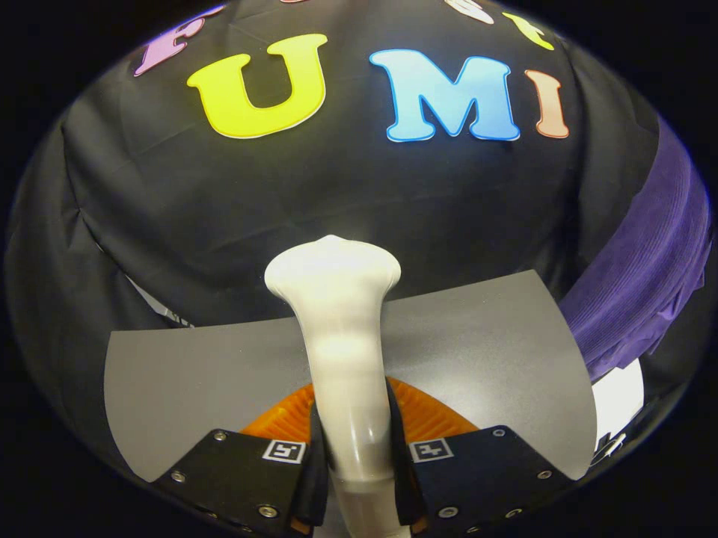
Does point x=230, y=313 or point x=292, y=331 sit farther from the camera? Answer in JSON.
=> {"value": "point x=230, y=313"}
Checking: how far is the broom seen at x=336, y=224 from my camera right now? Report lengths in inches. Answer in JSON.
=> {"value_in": null}
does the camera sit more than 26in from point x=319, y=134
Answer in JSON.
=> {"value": false}
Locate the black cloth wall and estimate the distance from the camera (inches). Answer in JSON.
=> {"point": [209, 210], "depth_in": 20.0}
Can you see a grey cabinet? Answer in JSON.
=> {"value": false}
